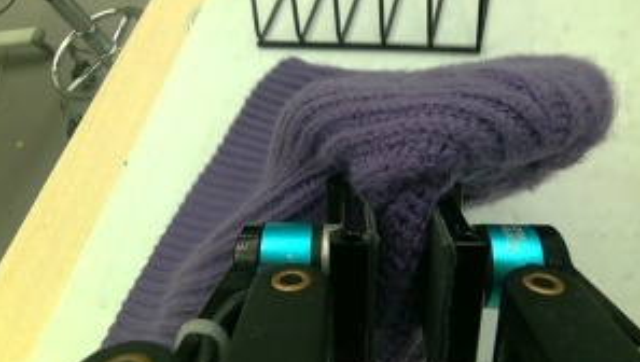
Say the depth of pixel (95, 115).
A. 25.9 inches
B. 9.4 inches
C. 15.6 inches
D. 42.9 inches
C. 15.6 inches
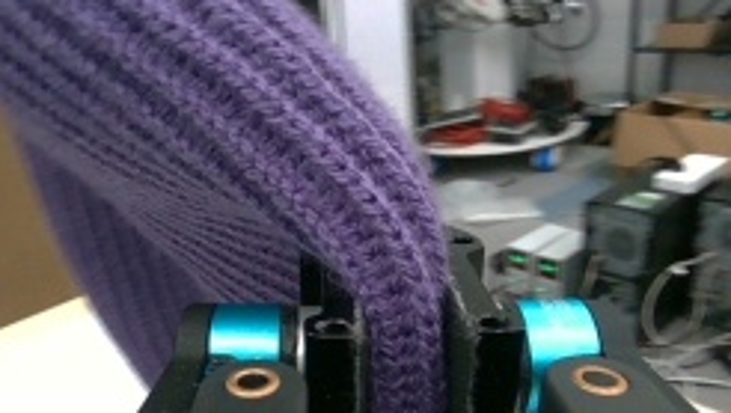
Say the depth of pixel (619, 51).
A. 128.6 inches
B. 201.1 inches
A. 128.6 inches
